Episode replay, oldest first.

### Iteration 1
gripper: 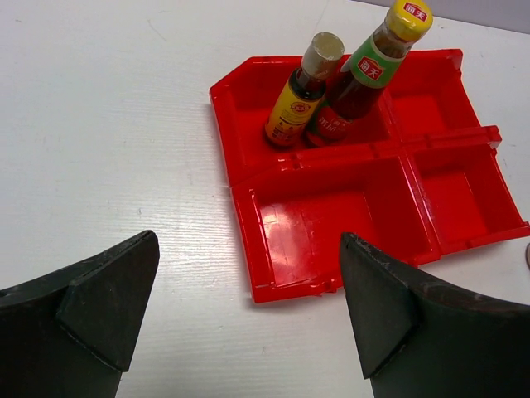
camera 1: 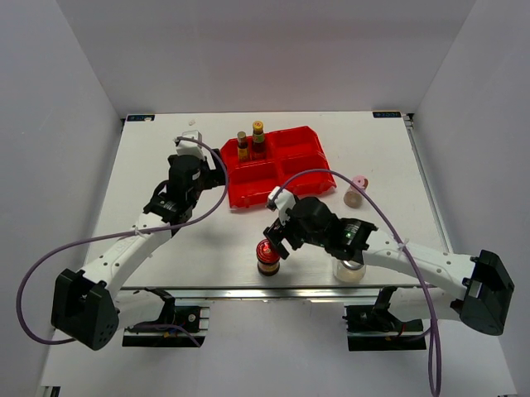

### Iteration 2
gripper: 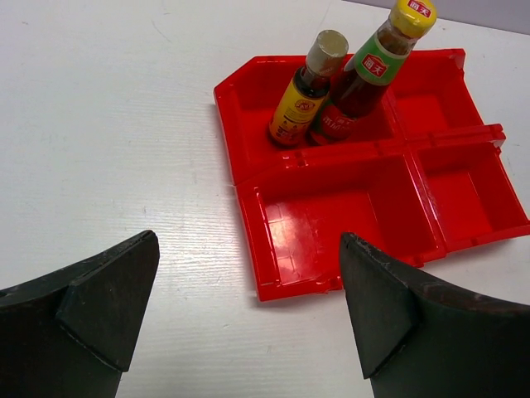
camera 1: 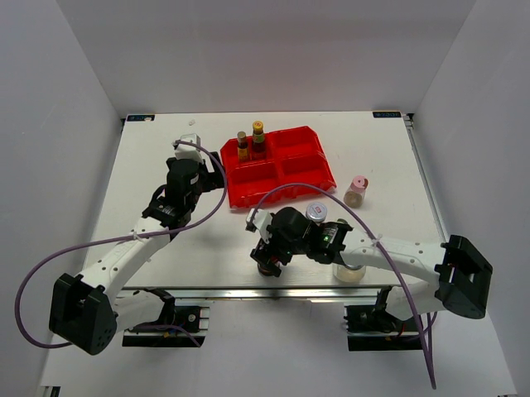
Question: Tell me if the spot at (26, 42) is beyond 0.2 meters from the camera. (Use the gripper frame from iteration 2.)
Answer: yes

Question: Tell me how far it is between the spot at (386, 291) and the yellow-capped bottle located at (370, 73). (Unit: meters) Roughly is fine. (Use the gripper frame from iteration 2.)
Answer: Straight line: 0.24 meters.

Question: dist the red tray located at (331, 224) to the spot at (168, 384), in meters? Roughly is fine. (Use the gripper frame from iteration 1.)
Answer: Best guess: 0.24 meters.

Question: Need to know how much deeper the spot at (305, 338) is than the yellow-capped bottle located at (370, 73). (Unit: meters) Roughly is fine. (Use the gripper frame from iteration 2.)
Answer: Roughly 0.05 meters.

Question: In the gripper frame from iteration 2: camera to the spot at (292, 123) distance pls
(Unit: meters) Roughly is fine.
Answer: The camera is 0.34 meters from the spot at (292, 123).

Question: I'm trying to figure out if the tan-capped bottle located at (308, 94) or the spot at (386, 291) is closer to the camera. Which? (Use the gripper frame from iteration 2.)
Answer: The spot at (386, 291) is closest.

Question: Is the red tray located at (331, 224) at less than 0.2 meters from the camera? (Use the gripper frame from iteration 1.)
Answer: no

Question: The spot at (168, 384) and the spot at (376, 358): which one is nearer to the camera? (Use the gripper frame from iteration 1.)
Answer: It looks like the spot at (376, 358) is nearer.

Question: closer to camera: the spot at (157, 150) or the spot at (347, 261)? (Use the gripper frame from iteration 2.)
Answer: The closer one is the spot at (347, 261).

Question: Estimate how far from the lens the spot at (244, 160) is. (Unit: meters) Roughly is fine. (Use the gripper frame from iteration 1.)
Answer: Somewhere near 0.33 meters.

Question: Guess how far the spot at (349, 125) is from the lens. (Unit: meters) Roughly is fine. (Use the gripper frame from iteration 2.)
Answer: That's 0.34 meters.

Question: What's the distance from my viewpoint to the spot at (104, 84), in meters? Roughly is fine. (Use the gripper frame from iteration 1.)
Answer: 0.37 meters or so.

